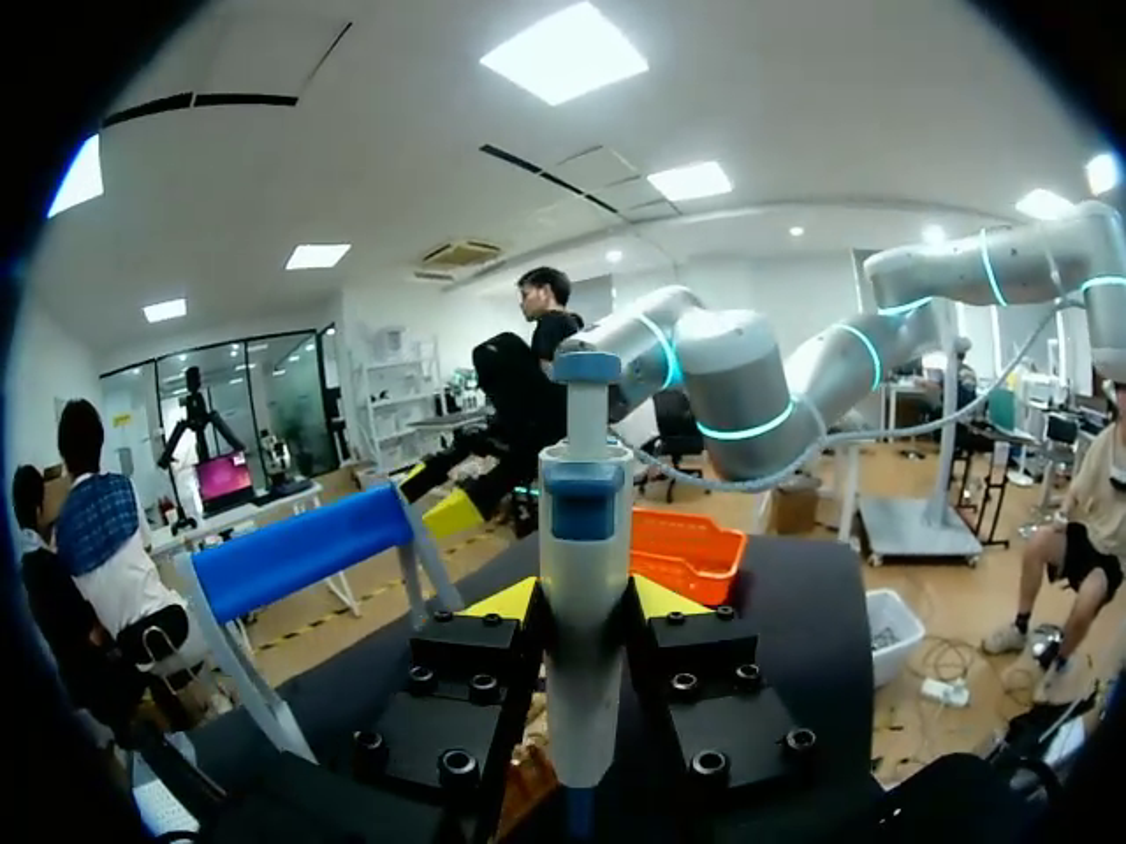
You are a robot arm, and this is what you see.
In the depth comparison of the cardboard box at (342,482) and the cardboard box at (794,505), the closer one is the cardboard box at (794,505).
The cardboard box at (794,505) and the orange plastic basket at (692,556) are 176 centimetres apart.
